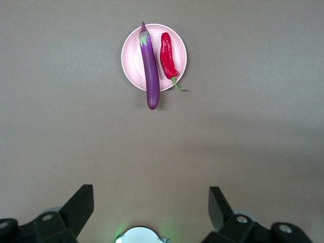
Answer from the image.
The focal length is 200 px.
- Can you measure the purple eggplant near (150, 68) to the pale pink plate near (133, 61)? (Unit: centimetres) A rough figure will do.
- Around 8 centimetres.
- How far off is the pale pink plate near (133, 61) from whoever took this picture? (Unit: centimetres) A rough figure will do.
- It's 61 centimetres away.
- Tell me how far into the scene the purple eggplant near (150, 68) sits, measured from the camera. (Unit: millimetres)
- 566 millimetres.
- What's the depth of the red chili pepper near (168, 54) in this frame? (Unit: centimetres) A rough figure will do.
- Roughly 58 centimetres.
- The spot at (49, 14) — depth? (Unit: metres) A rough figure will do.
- It's 0.60 metres away.
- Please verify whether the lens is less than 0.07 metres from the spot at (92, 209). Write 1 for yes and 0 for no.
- 0
